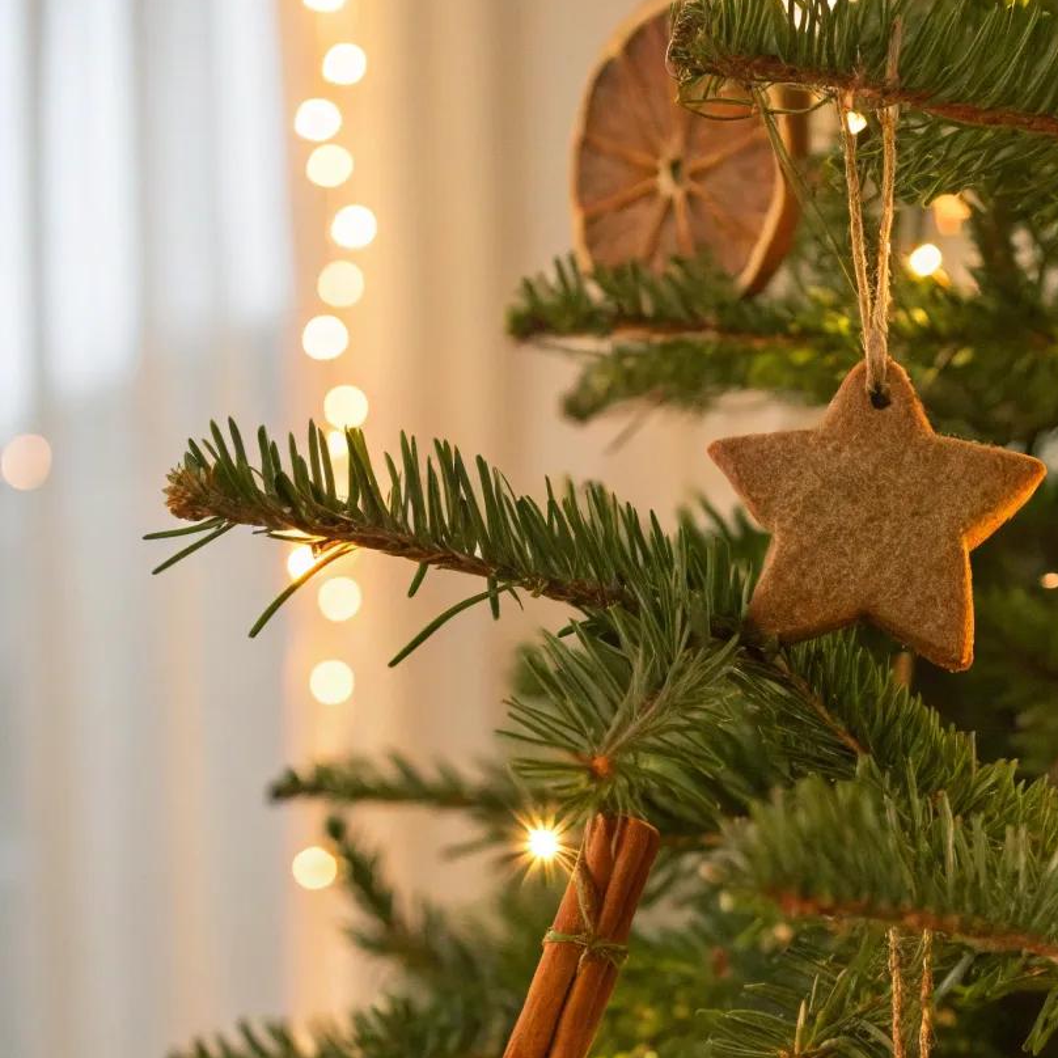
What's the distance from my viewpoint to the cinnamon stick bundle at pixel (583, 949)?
It's about 0.474 m away.
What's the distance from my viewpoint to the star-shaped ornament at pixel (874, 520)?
It's about 0.470 m away.
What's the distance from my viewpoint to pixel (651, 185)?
It's about 0.640 m away.
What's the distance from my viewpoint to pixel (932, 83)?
It's about 0.442 m away.
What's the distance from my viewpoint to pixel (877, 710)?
It's about 0.472 m away.
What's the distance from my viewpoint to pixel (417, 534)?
It's about 0.448 m away.
